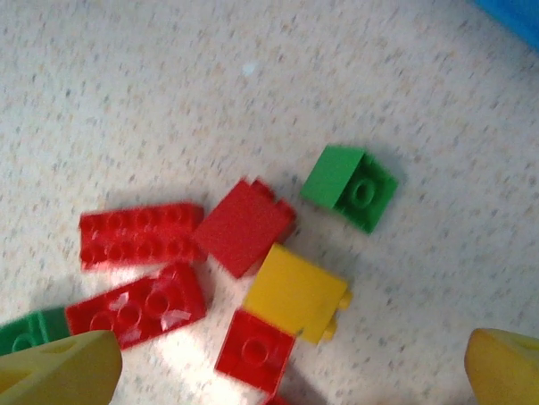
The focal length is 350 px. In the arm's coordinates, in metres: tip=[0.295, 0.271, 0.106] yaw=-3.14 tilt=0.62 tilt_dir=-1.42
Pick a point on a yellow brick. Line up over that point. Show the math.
Yellow brick: pixel (297, 293)
Going straight down, the gripper lands at: (306, 318)
Gap right in the image ≈ -0.003 m
Gap up in the image ≈ 0.010 m
Image right, in the arm's axes = (cos(yaw), sin(yaw)) = (cos(-3.14), sin(-3.14)) = (-1.000, -0.002)
Image up, in the arm's axes = (-sin(yaw), cos(yaw)) = (0.002, -1.000)
Move = gap right * image right + gap up * image up = -0.003 * (-1.000, -0.002) + 0.010 * (0.002, -1.000) = (0.003, -0.010) m
Target = tip + move = (0.295, 0.271) + (0.003, -0.010) = (0.298, 0.261) m
Length of the move = sqrt(0.003^2 + (-0.010)^2) = 0.010 m
Lined up before moving (within 0.02 m)? 0.010 < 0.02, so yes
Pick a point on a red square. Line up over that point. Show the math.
Red square: pixel (243, 224)
Going straight down, the gripper lands at: (306, 318)
Gap right in the image ≈ -0.028 m
Gap up in the image ≈ 0.042 m
Image right, in the arm's axes = (cos(yaw), sin(yaw)) = (cos(-3.14), sin(-3.14)) = (-1.000, -0.002)
Image up, in the arm's axes = (-sin(yaw), cos(yaw)) = (0.002, -1.000)
Move = gap right * image right + gap up * image up = -0.028 * (-1.000, -0.002) + 0.042 * (0.002, -1.000) = (0.028, -0.042) m
Target = tip + move = (0.295, 0.271) + (0.028, -0.042) = (0.323, 0.229) m
Length of the move = sqrt(0.028^2 + (-0.042)^2) = 0.050 m
Lined up before moving (within 0.02 m)? 0.050 >= 0.02, so no
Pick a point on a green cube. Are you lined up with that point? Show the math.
Green cube: pixel (351, 188)
Going straight down, the gripper lands at: (306, 318)
Gap right in the image ≈ 0.022 m
Gap up in the image ≈ 0.059 m
Image right, in the arm's axes = (cos(yaw), sin(yaw)) = (cos(-3.14), sin(-3.14)) = (-1.000, -0.002)
Image up, in the arm's axes = (-sin(yaw), cos(yaw)) = (0.002, -1.000)
Move = gap right * image right + gap up * image up = 0.022 * (-1.000, -0.002) + 0.059 * (0.002, -1.000) = (-0.022, -0.059) m
Target = tip + move = (0.295, 0.271) + (-0.022, -0.059) = (0.273, 0.212) m
Length of the move = sqrt((-0.022)^2 + (-0.059)^2) = 0.063 m
Lined up (within 0.02 m)? 0.063 >= 0.02, so no
